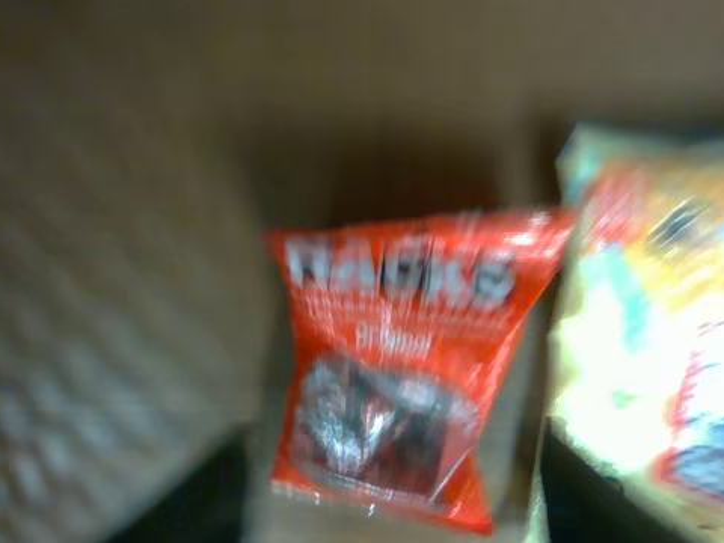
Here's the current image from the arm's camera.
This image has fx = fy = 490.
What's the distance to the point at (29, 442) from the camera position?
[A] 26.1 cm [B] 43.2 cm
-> [A]
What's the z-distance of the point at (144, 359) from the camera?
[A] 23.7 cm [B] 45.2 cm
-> [A]
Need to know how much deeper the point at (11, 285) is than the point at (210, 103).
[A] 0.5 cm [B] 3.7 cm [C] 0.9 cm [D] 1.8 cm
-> [B]
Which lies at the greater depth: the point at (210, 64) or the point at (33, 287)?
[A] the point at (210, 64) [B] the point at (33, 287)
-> [B]
